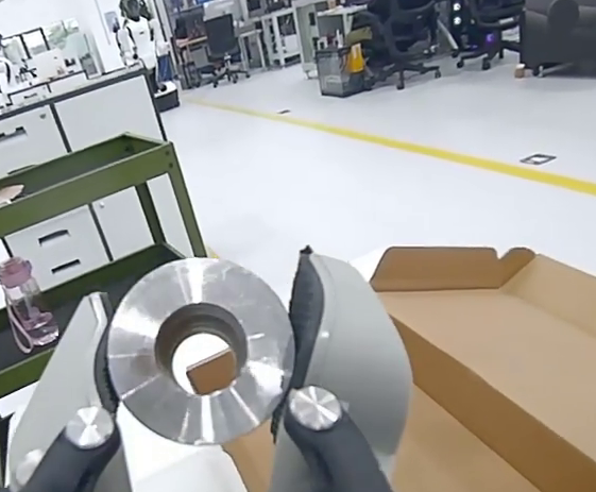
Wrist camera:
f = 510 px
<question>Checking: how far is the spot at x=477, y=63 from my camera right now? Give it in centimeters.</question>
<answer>Somewhere near 455.4 cm.</answer>
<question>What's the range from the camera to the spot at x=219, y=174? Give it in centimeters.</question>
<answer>338.3 cm.</answer>
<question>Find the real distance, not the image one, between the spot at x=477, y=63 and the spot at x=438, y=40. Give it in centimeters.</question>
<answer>Approximately 41.3 cm.</answer>
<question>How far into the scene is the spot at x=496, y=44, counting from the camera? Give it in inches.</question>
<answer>It's 168.7 in away.</answer>
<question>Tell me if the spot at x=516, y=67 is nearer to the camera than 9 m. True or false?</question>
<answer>true</answer>
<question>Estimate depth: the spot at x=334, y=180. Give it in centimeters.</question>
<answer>Approximately 283.1 cm.</answer>
